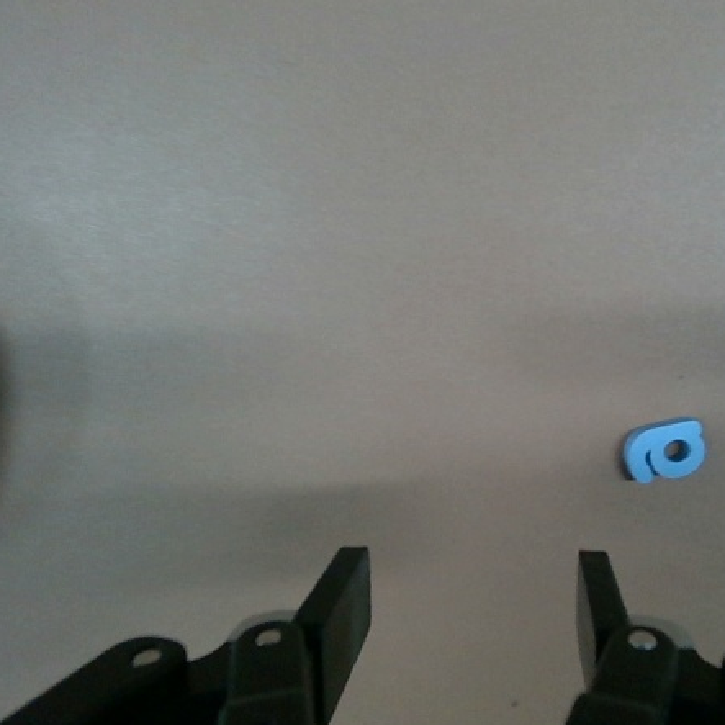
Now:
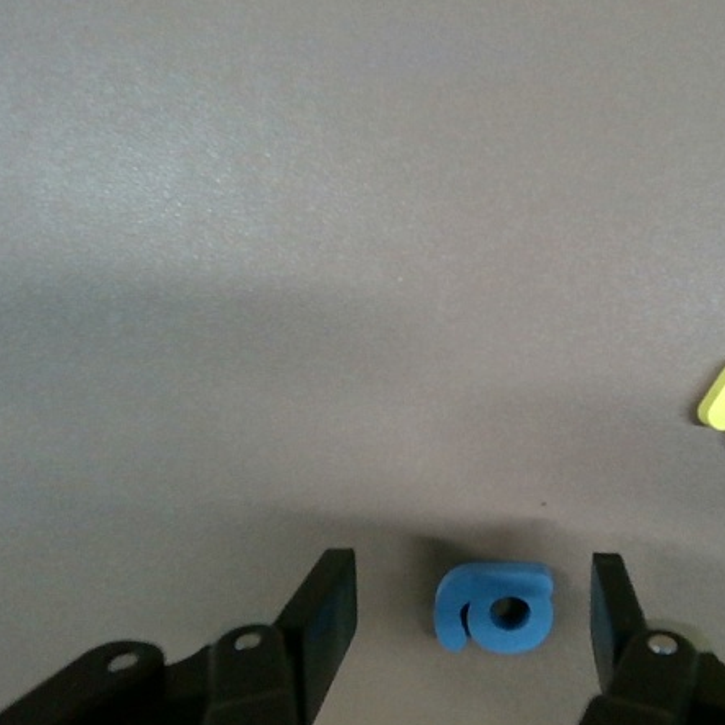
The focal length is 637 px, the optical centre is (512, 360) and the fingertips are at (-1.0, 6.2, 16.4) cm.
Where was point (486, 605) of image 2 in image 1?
[661, 449]
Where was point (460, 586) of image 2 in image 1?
[642, 440]
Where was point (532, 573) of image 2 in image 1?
[687, 422]
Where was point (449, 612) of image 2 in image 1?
[638, 459]
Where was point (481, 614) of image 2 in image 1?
[659, 455]
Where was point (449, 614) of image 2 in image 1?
[638, 460]
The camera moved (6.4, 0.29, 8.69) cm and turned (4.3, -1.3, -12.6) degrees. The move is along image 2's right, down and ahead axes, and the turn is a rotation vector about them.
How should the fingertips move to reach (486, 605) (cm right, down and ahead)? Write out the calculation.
Same point in image 1: (661, 449)
Lens distortion: small
Without the rotation = (661, 449) rotated by (-4.3, 1.3, 12.6) degrees = (650, 531)
Disparity in x = 650 - 486 = 164 px
Pixels from centre = 650 - 512 = 138 px
Depth = (focal length · move right - pixels from centre · move ahead) / disparity = (637 · 6.4 - 138 · 8.69) / 164 = (4076.8 - 1199.22) / 164 = 2877.58 / 164 = 17.5 cm
Right of the camera = (x - centre x) · depth / focal length = (486 - 512) · 17.5 / 637 = -0.7 cm
Down from the camera = (y - centre y) · depth / focal length = (605 - 360) · 17.5 / 637 = 6.7 cm
Offset = (right, down, depth) - fingertips = (-0.7, 6.7, 17.5) - (-1.0, 6.2, 16.4) = (0.3, 0.5, 1.1) cm
Between the fingers? maybe
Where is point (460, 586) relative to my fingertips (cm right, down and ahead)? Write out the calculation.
Same point in image 1: (642, 440)
Lens distortion: small
Without the rotation = (642, 440) rotated by (-4.3, 1.3, 12.6) degrees = (633, 518)
Disparity in x = 633 - 460 = 173 px
Pixels from centre = 633 - 512 = 121 px
Depth = (focal length · move right - pixels from centre · move ahead) / disparity = (637 · 6.4 - 121 · 8.69) / 173 = (4076.8 - 1051.49) / 173 = 3025.31 / 173 = 17.5 cm
Right of the camera = (x - centre x) · depth / focal length = (460 - 512) · 17.5 / 637 = -1.4 cm
Down from the camera = (y - centre y) · depth / focal length = (586 - 360) · 17.5 / 637 = 6.2 cm
Offset = (right, down, depth) - fingertips = (-1.4, 6.2, 17.5) - (-1.0, 6.2, 16.4) = (-0.4, 0.0, 1.1) cm
Between the fingers? maybe
